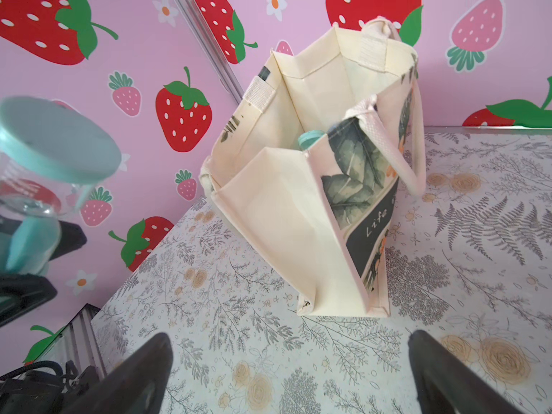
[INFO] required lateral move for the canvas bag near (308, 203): right
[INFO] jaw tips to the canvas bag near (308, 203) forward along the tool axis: 0.136 metres
